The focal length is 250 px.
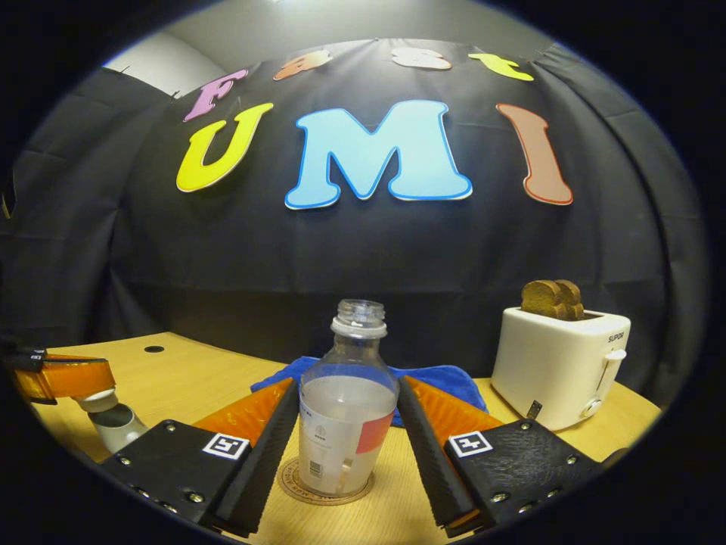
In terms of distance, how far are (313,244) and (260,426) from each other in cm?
37.2

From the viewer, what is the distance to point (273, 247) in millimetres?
441

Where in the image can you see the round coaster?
[317,496]

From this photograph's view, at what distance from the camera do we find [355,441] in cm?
9.8

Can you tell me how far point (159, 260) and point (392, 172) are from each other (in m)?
0.661

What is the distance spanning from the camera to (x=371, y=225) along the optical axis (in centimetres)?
40.5

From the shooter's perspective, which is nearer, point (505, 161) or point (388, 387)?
point (388, 387)

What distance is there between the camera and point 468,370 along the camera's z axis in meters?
0.390

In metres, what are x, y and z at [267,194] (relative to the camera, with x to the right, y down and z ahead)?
(-0.193, -0.182, 0.446)

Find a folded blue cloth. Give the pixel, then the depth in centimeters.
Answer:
(443, 375), 36.2 centimeters

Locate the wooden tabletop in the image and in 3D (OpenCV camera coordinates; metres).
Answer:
(202,372), at (-0.323, 0.229, 0.373)

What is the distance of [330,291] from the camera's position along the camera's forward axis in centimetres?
42.0

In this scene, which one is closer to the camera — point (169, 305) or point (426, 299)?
point (426, 299)

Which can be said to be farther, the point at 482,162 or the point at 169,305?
the point at 169,305

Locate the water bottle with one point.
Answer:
(345, 409)

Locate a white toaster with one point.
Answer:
[561,366]

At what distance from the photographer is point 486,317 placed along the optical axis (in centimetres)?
37.4

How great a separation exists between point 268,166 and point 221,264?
26.5 cm

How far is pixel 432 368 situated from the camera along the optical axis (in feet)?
1.282

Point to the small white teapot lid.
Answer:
(97,400)

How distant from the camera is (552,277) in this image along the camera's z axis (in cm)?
34.4

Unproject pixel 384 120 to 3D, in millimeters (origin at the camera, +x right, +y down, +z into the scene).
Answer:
(50, -355, 409)

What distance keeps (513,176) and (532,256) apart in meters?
0.169
